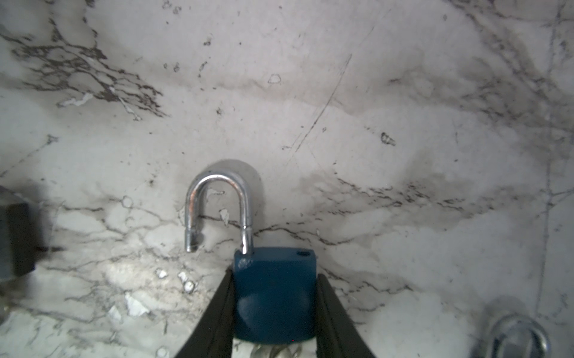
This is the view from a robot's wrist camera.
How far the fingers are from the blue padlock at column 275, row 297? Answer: 0.4 inches
